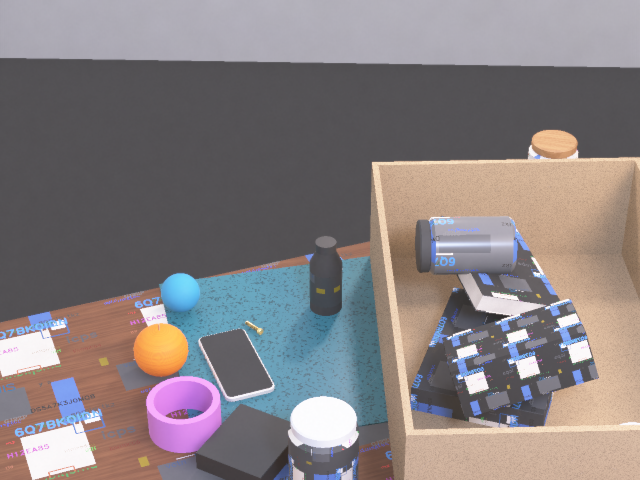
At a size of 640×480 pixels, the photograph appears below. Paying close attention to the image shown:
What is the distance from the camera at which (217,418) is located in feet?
5.543

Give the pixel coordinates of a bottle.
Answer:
(325, 278)

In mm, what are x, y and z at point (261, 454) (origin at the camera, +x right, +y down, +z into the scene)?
(-73, 266, 1638)

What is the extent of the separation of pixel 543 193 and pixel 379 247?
1.015 feet

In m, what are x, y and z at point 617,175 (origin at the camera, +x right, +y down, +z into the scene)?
(0.445, -0.096, 1.973)

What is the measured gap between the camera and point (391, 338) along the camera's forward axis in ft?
5.391

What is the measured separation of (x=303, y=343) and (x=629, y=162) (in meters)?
0.557

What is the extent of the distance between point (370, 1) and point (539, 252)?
2563 millimetres

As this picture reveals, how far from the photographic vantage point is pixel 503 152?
4073mm

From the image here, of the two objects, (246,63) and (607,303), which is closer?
(607,303)

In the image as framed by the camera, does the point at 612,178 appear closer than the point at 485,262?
No

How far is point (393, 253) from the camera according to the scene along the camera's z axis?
2039mm

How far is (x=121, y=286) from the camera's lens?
348.6cm

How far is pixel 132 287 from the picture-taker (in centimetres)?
348.2

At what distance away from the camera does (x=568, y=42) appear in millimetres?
4520

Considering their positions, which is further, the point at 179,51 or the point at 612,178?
the point at 179,51

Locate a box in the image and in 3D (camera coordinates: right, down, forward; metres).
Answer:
(246, 446), at (-0.092, 0.258, 1.650)

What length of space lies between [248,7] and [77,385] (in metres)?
2.878

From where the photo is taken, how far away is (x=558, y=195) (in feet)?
6.528
